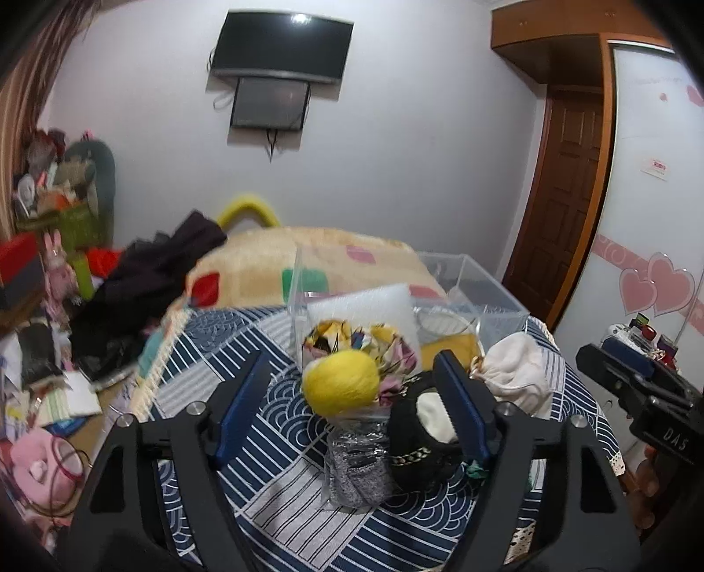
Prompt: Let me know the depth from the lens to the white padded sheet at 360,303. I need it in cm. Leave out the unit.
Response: 19.4

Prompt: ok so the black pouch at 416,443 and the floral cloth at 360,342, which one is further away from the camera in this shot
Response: floral cloth

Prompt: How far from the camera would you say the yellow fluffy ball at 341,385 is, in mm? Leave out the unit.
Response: 140

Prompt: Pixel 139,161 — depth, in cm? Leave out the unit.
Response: 106.1

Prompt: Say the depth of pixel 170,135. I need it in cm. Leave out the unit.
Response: 107.1

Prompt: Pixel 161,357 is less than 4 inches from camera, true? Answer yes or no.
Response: no

